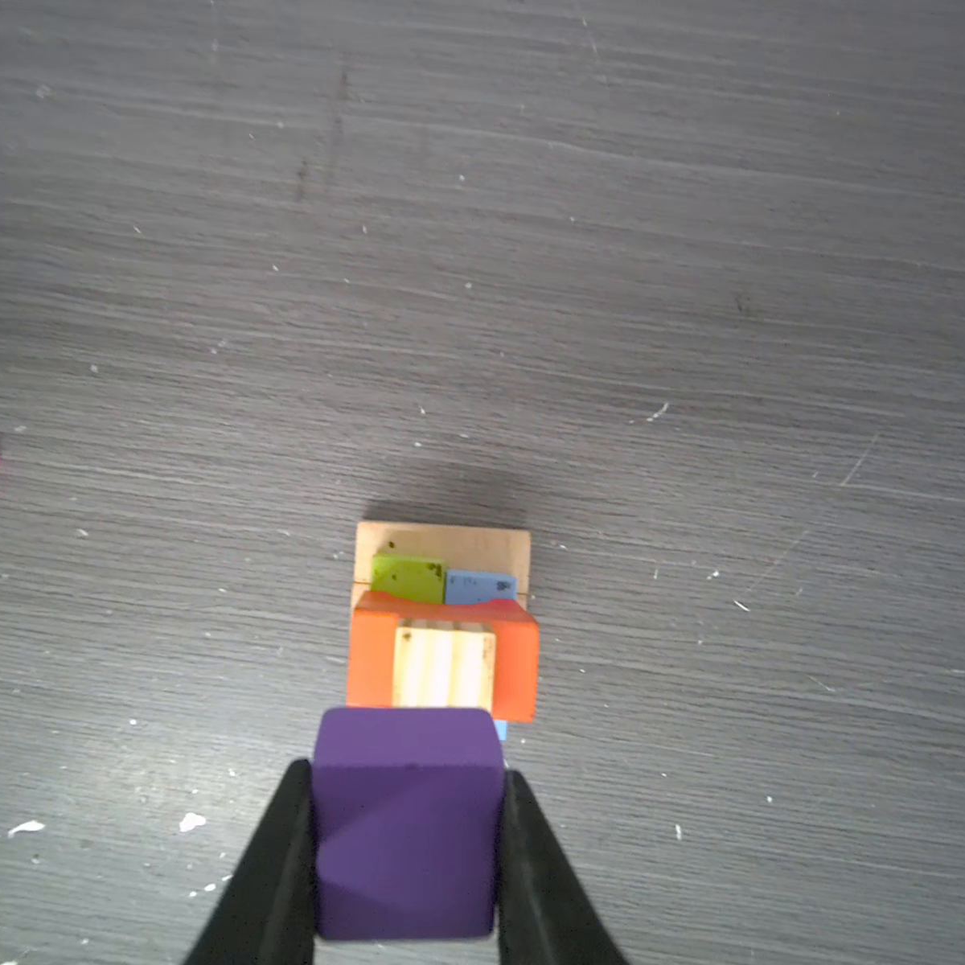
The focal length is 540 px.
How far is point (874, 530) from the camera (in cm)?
23.8
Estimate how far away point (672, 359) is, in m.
0.241
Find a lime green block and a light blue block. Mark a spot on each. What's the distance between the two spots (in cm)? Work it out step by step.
Lime green block: pixel (409, 577), depth: about 21.2 cm
Light blue block: pixel (468, 588), depth: about 21.1 cm
Difference in the image plane: about 2.3 cm
Depth difference = 21.2 - 21.1 = 0.1 cm
Straight-line distance = sqrt(difference in the image plane^2 + depth difference^2) = sqrt(2.3^2 + 0.1^2) = 2.3 cm
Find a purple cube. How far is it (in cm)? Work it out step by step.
Pixel: (404, 769)
Edge pixels: (315, 823), (498, 823)
Apparent span = 498 - 315 = 183 px
Real span: about 2.6 cm
Distance = focal length * real span / apparent span = 540 * 2.6 / 183 = 7.7 cm
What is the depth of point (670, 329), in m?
0.241
